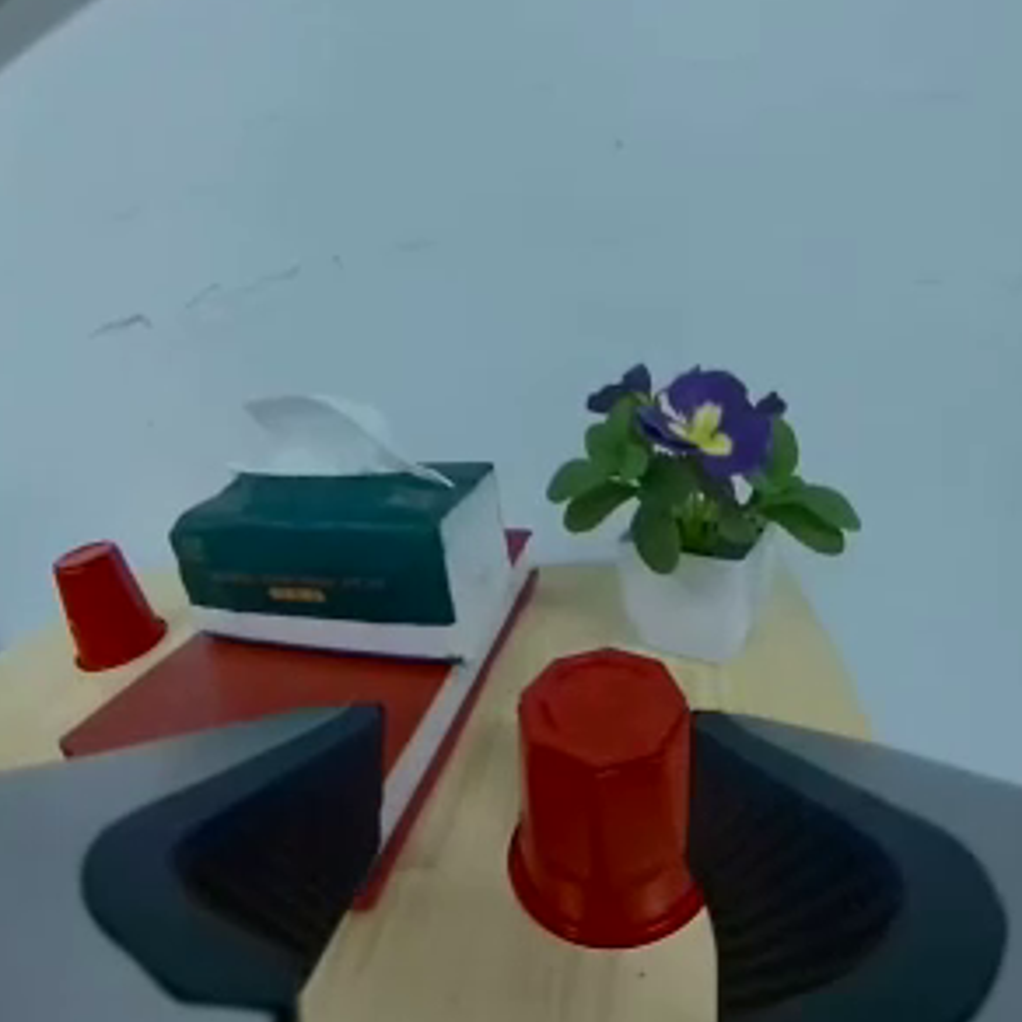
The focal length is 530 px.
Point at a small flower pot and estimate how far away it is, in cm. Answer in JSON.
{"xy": [705, 607], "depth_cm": 23.8}
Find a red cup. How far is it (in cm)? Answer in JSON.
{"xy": [596, 862], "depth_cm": 12.6}
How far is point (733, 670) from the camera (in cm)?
24.4
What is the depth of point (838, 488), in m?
0.367
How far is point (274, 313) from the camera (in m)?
0.390
